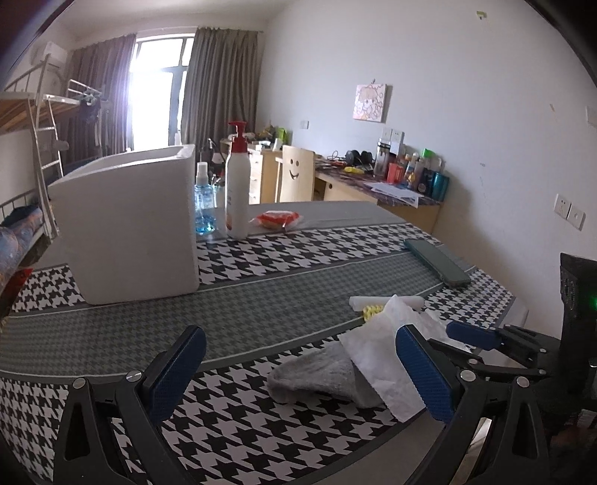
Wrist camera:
(1) From this vantage point, how far off is pixel x=246, y=271? Roughly is fine. Say it as you would aloud.
Solution: thirty-two centimetres
(2) What distance is pixel x=208, y=443 from the camera at? Roughly is fine. Say it as you would aloud.
Solution: twelve centimetres
(3) For this image, determine the depth of pixel x=302, y=434. Roughly is fine. Say it as you would aloud.
Solution: fourteen centimetres
(4) From the viewpoint of this shot, is pixel x=371, y=168 under 170 centimetres away? True or false?
Solution: true
